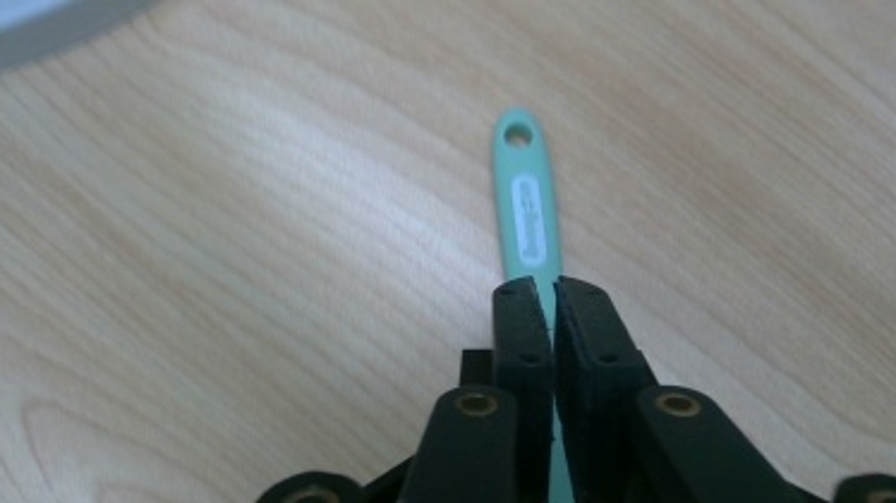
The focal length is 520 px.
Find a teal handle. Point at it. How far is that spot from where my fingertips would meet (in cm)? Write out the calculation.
Where the fingertips would meet: pixel (541, 317), depth ≈ 11.2 cm
Teal handle: pixel (523, 178), depth ≈ 13.7 cm
Ahead = object depth − fingertip depth = 13.7 − 11.2 = 2.5 cm
Right of the fingertips ≈ -0.3 cm
Down from the fingertips ≈ -3.5 cm
Total distance = √(ahead² + right² + down²) = √(2.5² + (-0.3)² + (-3.5)²) = 4.3 cm
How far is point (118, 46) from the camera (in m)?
0.15
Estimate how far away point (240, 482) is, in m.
0.12
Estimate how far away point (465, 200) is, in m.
0.14
